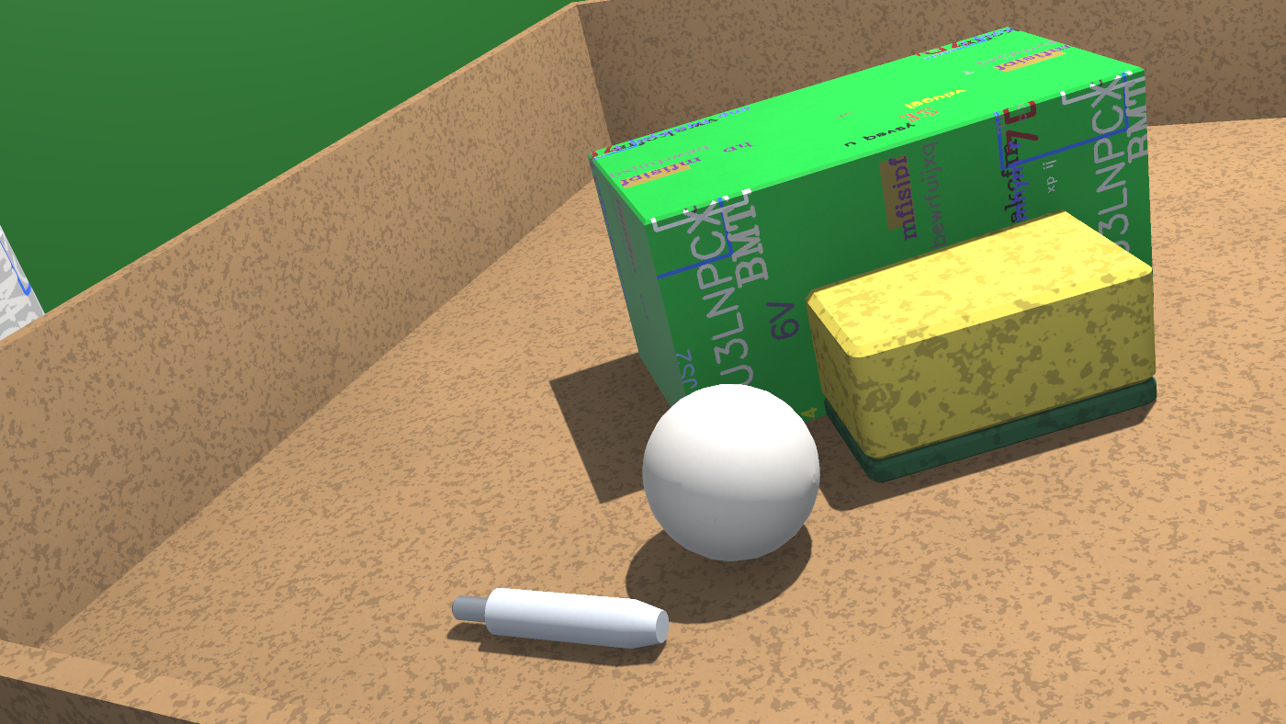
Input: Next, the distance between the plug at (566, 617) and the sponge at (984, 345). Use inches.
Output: 4.5 in
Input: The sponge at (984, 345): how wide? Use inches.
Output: 2.1 in
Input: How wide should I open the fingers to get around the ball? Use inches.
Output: 1.5 in
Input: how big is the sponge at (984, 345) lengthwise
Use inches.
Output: 3.2 in
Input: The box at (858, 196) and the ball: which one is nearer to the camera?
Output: The ball
